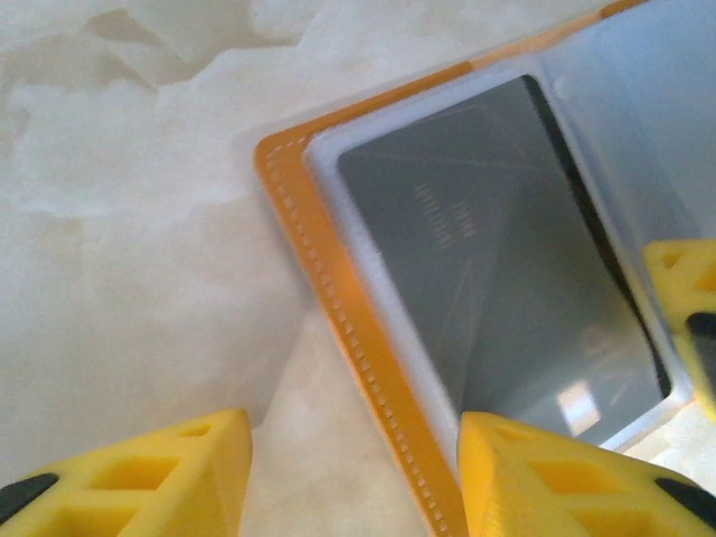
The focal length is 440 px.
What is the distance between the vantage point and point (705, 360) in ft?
0.258

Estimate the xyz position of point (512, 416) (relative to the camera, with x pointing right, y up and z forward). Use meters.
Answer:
(0.036, -0.032, 0.098)

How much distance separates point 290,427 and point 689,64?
0.139m

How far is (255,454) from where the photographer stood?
0.097 meters

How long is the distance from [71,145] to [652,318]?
14.0 cm

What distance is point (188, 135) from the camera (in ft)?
0.326

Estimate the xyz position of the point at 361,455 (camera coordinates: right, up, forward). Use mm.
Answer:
(3, -42, 101)

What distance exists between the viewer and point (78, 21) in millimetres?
97

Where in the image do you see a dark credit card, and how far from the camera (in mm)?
(503, 280), 99 mm

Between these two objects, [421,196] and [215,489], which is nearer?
[215,489]

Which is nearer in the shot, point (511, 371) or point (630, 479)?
point (630, 479)

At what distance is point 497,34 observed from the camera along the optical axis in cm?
11.4

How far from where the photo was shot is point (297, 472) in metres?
0.099

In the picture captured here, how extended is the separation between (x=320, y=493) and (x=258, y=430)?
2.0cm

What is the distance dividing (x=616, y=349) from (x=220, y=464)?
9.1 cm

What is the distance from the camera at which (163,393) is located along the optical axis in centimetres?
9.5

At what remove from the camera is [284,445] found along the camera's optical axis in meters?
0.099
